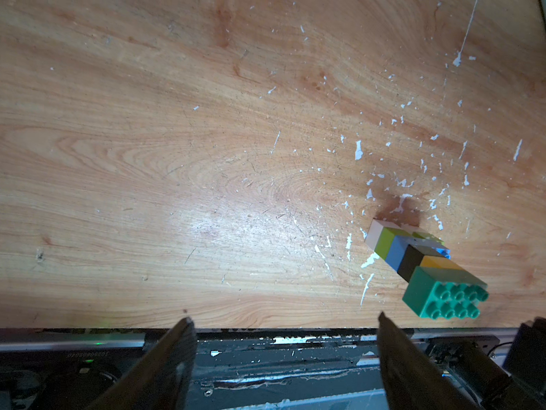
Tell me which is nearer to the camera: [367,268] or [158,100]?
[158,100]

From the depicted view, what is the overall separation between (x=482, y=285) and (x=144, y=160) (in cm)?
29.5

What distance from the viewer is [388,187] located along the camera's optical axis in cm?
26.9

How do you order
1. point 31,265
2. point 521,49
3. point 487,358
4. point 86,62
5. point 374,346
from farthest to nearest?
point 487,358 → point 374,346 → point 521,49 → point 31,265 → point 86,62

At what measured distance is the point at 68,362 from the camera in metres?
0.241

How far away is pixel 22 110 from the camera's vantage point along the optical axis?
0.169 metres

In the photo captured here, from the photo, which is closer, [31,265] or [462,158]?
[31,265]

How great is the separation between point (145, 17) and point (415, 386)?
0.242m

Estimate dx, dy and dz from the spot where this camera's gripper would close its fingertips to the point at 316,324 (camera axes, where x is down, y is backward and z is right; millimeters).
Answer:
(104, -220, 56)

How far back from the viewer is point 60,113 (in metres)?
0.175

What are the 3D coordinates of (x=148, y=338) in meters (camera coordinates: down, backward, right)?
(0.137, -0.263, -0.136)

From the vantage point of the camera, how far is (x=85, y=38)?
16.3 centimetres

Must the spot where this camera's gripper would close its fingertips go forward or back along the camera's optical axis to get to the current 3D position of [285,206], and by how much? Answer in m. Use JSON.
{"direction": "forward", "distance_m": 0.149}

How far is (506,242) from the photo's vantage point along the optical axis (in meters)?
0.365

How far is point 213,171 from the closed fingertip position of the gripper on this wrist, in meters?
0.153

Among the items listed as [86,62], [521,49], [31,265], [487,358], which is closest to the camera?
[86,62]

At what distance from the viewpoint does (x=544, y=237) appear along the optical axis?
0.388 meters

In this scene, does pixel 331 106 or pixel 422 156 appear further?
pixel 422 156

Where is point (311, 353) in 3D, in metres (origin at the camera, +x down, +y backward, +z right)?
(0.203, -0.339, 0.057)

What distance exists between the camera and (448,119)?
0.839 ft

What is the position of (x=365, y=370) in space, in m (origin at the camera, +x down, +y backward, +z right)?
(0.257, -0.383, 0.155)

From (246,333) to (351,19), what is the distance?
340 millimetres

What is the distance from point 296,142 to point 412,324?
35.0 centimetres

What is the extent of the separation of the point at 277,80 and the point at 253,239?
14.8 centimetres

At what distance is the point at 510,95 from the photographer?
266 mm

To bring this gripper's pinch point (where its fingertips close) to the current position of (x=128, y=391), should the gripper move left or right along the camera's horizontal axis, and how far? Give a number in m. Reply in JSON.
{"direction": "left", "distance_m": 0.042}

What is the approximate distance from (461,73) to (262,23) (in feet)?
0.736
